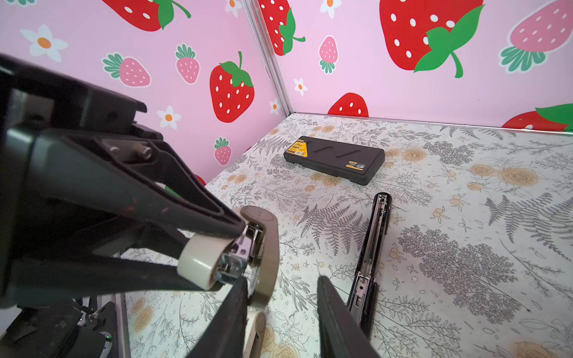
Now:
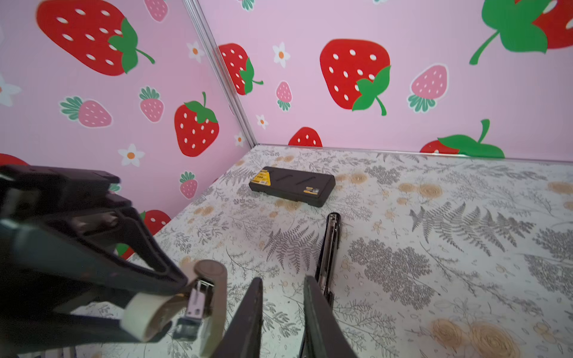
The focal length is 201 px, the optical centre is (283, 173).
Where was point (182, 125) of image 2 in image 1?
[217, 88]
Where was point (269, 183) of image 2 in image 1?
[305, 155]
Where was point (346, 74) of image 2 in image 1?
[413, 23]
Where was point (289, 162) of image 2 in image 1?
[328, 133]
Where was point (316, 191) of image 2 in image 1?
[361, 167]
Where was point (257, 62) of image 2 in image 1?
[301, 13]
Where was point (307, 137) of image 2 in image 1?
[351, 105]
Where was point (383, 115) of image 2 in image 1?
[458, 77]
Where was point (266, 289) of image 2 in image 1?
[299, 267]
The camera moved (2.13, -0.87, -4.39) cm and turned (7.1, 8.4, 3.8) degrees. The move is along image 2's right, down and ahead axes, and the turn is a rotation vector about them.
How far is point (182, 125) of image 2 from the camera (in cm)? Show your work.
Match in image 1: (217, 88)
Lens distortion: small
With the camera's turn undone = (217, 88) rotated by (-7.1, -8.4, -3.8) degrees = (181, 117)
Parallax in y = 117 - 125 = -8 px, too small to triangulate
Depth ≈ 70.1 cm
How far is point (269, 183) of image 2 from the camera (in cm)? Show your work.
Match in image 1: (305, 155)
Lens distortion: small
With the camera's turn undone = (305, 155) rotated by (-7.1, -8.4, -3.8) degrees = (275, 180)
Parallax in x = 275 - 269 = 6 px, too small to triangulate
Depth ≈ 57.2 cm
